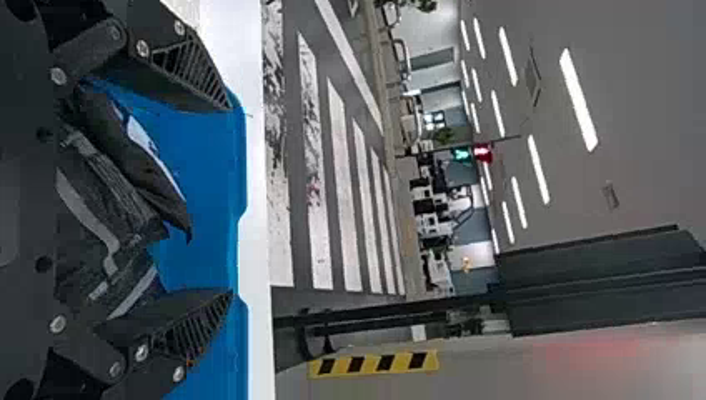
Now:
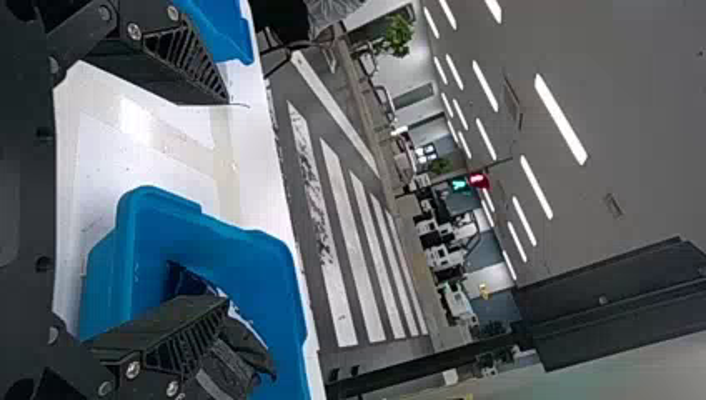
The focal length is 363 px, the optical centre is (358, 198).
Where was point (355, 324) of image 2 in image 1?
[333, 270]
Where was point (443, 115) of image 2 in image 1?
[459, 84]
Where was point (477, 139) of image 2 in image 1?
[488, 113]
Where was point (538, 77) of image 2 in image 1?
[566, 53]
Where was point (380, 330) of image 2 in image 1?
[358, 281]
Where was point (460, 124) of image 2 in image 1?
[474, 95]
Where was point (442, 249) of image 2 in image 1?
[433, 217]
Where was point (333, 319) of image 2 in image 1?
[312, 261]
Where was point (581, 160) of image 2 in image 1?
[591, 147]
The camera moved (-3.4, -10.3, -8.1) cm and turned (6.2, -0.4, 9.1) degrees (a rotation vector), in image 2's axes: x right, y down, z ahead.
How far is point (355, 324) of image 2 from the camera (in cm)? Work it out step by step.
Same point in image 1: (333, 270)
Lens distortion: small
Without the rotation = (333, 270) rotated by (-6.2, 0.4, -9.1) degrees = (350, 315)
Disparity in y = 315 - 324 = -9 px, too small to triangulate
Depth by eye ≈ 302.0 cm
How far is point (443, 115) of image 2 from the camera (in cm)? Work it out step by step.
Same point in image 1: (459, 84)
Lens distortion: small
Without the rotation = (459, 84) rotated by (-6.2, 0.4, -9.1) degrees = (443, 111)
Disparity in y = 111 - 115 = -4 px, too small to triangulate
Depth by eye ≈ 758.1 cm
